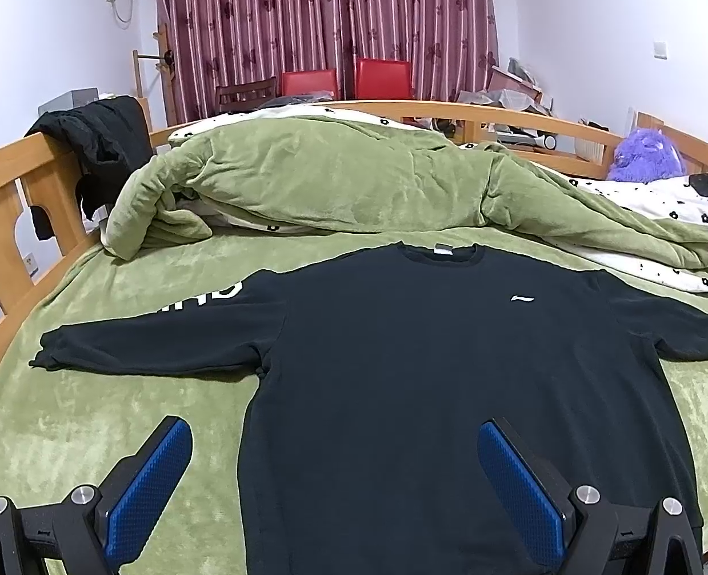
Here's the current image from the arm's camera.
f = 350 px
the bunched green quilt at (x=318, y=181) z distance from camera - 29.7 in
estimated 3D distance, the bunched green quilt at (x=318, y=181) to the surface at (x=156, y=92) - 89.2 in
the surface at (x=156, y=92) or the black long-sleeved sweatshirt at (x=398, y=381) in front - the black long-sleeved sweatshirt at (x=398, y=381)
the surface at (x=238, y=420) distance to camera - 14.0 in
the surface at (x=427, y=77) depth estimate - 84.1 in
